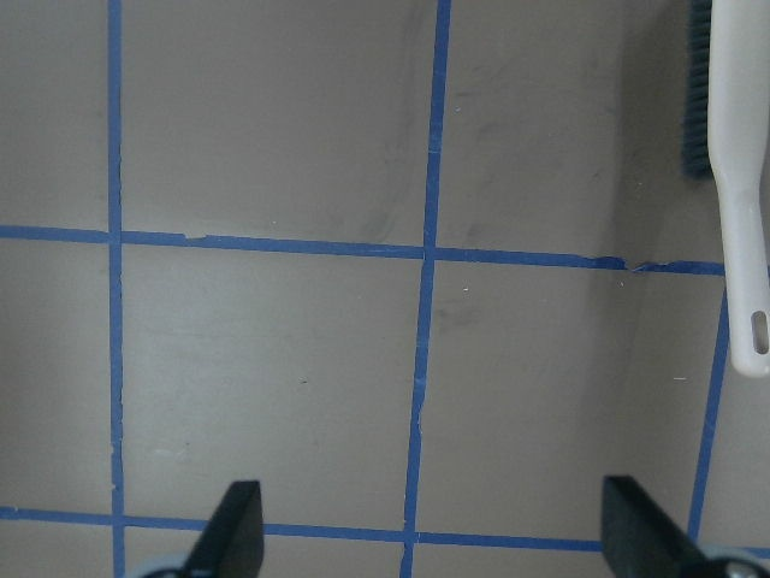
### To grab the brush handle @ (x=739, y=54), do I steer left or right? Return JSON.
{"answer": "right"}

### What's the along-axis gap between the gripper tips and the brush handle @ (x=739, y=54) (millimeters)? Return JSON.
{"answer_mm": 215}

